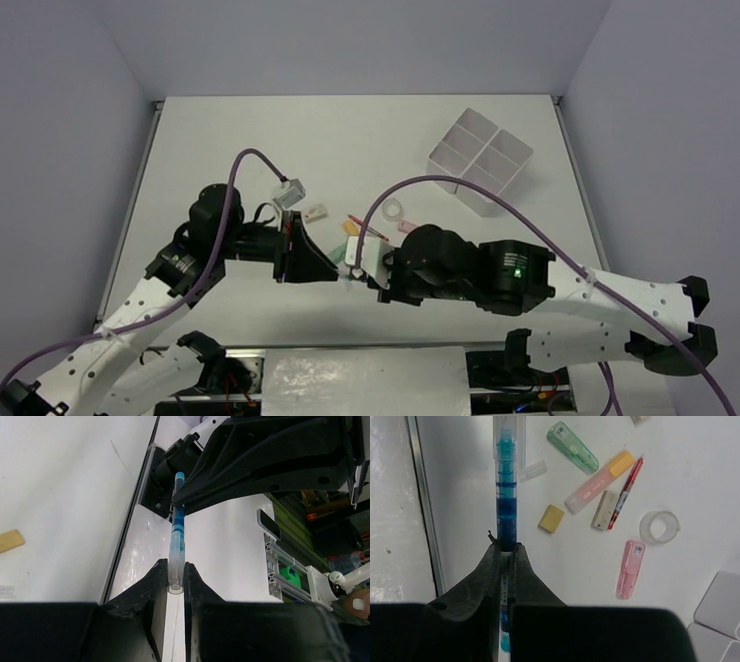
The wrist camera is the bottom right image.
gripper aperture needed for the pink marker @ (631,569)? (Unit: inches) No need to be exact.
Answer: around 1 in
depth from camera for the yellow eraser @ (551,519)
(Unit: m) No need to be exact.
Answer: around 0.39 m
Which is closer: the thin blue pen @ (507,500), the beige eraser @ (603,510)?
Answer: the thin blue pen
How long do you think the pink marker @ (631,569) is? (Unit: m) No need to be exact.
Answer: around 0.09 m
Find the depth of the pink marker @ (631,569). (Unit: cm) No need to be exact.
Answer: around 42 cm
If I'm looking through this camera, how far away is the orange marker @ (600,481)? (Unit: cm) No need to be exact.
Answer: around 41 cm
